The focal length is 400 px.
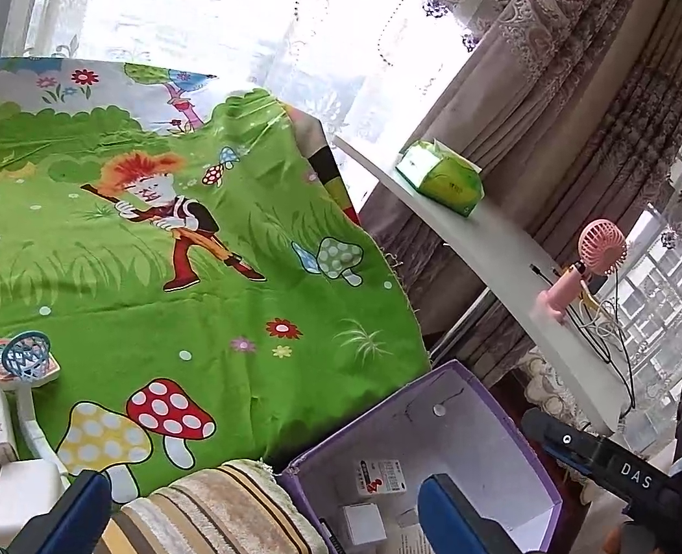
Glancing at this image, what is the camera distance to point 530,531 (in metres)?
0.384

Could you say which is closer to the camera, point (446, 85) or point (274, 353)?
point (274, 353)

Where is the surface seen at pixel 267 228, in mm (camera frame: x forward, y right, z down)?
(446, -81, -56)

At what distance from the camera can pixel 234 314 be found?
36.1 cm

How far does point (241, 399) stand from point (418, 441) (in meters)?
0.308

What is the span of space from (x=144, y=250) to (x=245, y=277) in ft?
0.358

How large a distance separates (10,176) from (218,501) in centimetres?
46.0

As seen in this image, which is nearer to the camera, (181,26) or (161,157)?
(161,157)

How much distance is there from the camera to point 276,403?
0.971 ft

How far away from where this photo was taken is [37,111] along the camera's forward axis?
1.358ft

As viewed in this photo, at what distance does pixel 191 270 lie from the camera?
37.6cm

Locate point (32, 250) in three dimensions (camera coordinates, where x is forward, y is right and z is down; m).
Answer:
(0.292, -0.280, -0.040)

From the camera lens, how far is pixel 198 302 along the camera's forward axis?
34.9 cm

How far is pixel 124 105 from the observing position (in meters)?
0.510

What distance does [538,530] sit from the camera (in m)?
0.372

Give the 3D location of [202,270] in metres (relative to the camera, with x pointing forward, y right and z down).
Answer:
(0.386, -0.138, -0.009)

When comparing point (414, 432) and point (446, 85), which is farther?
point (446, 85)

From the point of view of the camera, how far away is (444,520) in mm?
87

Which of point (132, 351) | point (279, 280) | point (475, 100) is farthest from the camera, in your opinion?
point (475, 100)

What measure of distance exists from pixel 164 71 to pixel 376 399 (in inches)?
24.49

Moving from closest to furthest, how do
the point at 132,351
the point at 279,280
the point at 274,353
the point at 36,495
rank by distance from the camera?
the point at 36,495 < the point at 132,351 < the point at 274,353 < the point at 279,280

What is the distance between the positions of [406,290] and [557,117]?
0.778m

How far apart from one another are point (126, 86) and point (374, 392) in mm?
577
